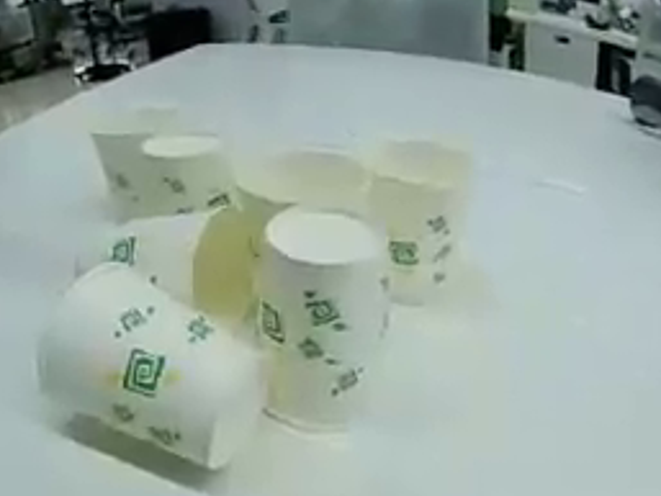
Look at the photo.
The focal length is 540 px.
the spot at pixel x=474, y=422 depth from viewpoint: 25.8 centimetres
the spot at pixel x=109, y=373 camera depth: 20.2 centimetres
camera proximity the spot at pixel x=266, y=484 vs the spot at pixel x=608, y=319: the spot at pixel x=266, y=484
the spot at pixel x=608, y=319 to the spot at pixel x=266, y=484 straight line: 26.1 centimetres
